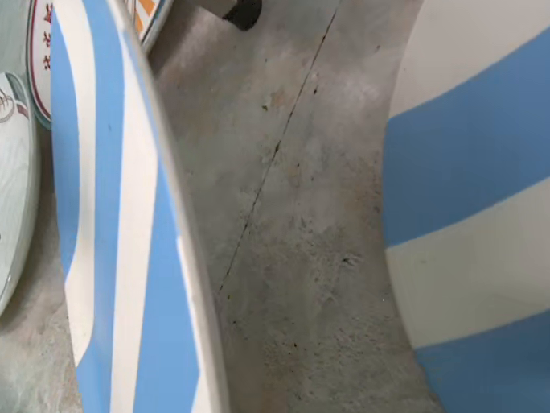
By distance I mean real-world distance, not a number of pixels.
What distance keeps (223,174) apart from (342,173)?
65 mm

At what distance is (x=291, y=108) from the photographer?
0.218 metres

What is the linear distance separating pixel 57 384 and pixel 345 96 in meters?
0.238

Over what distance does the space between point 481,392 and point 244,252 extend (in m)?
0.108

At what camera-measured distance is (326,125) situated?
0.204 metres

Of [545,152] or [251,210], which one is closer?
[545,152]

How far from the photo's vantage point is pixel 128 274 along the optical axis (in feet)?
0.383

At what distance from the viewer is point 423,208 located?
0.525ft

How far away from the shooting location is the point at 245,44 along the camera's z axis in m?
0.246

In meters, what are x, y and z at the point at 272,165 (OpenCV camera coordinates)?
(-0.001, -0.015, 0.219)

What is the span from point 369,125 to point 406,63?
0.079 feet

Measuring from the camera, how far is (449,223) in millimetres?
155

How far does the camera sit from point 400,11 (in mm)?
191

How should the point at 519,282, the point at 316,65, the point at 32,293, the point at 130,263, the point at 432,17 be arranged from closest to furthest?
the point at 130,263 < the point at 519,282 < the point at 432,17 < the point at 316,65 < the point at 32,293

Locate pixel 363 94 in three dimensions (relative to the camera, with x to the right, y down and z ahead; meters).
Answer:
(0.030, -0.035, 0.195)

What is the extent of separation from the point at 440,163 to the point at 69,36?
0.109 metres

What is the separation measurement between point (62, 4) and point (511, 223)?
0.136m

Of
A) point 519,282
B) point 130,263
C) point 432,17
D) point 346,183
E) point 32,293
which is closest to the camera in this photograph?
point 130,263

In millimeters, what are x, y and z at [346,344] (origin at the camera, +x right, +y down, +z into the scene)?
(23, 43, 179)

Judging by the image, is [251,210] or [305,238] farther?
[251,210]

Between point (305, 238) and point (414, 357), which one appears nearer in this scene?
point (414, 357)

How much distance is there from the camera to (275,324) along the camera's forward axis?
0.663 ft

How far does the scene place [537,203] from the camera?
0.481ft
